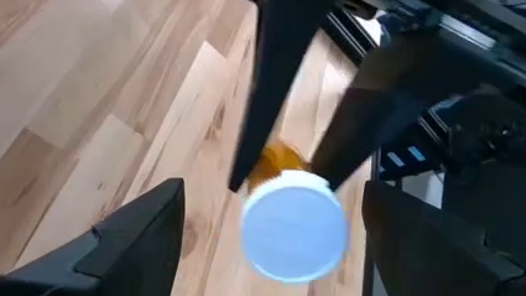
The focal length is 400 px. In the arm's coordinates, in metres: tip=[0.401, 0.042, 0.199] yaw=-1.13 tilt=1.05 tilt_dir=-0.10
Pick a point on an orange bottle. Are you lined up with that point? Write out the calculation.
Orange bottle: at (293, 222)
Where the gripper would land if lowered straight down: (282, 199)
Gap right in the picture ≈ 0.001 m
Gap up in the picture ≈ -0.006 m
Picture right, in the arm's axes = (cos(yaw), sin(yaw)) = (cos(-1.13), sin(-1.13)) = (0.427, -0.904)
Picture up, in the arm's axes = (-sin(yaw), cos(yaw)) = (0.904, 0.427)
Move = gap right × picture right + gap up × picture up = 0.001 × (0.427, -0.904) + (-0.006) × (0.904, 0.427) = (-0.005, -0.003) m
New position = tip + move = (0.401, 0.042) + (-0.005, -0.003) = (0.396, 0.039) m
Length of the move = √((-0.005)² + (-0.003)²) = 0.006 m
Lined up (within 0.02 m)? 0.006 < 0.02, so yes
